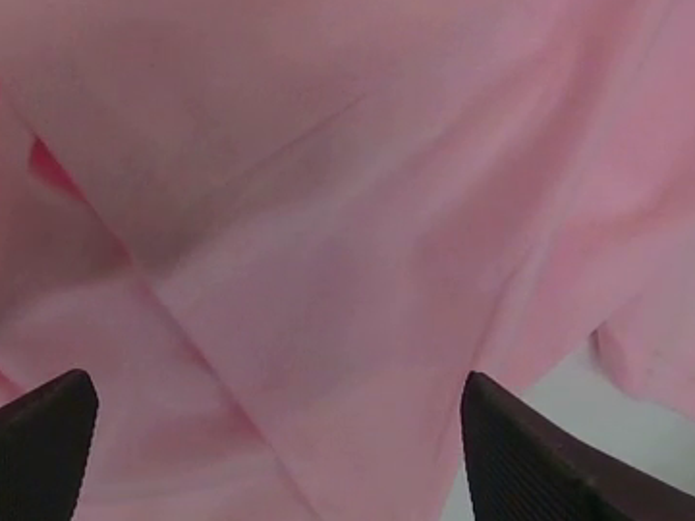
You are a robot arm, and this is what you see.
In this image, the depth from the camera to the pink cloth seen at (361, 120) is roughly 0.210 m.
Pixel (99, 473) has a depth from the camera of 0.212 m.
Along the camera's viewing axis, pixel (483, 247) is 0.245 m out.
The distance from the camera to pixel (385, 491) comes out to 0.263 m.
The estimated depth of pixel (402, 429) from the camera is 0.256 m.
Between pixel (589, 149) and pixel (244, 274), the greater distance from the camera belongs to pixel (589, 149).
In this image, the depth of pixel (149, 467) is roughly 0.219 m.
